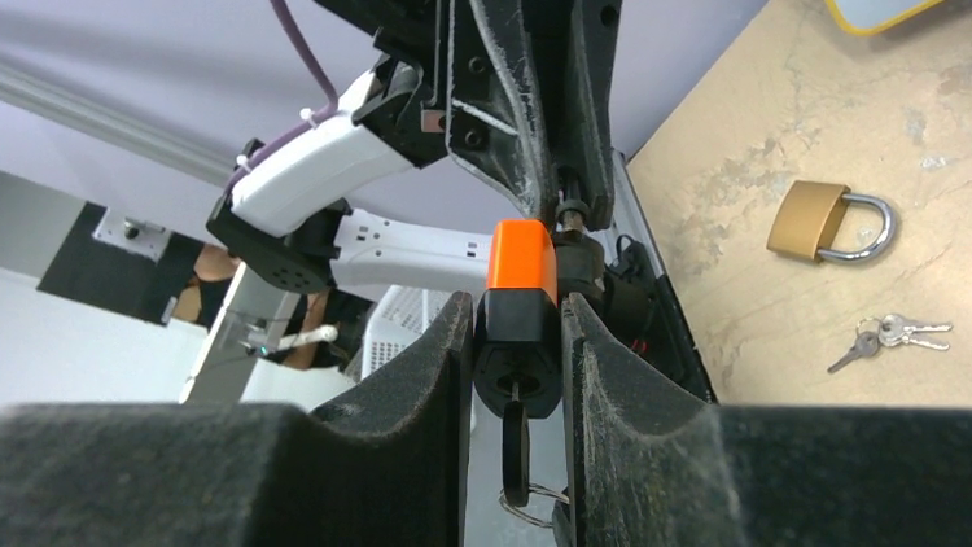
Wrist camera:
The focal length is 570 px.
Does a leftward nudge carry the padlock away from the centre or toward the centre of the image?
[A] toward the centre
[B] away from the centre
A
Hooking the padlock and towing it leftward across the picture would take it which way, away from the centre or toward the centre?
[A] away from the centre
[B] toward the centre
B
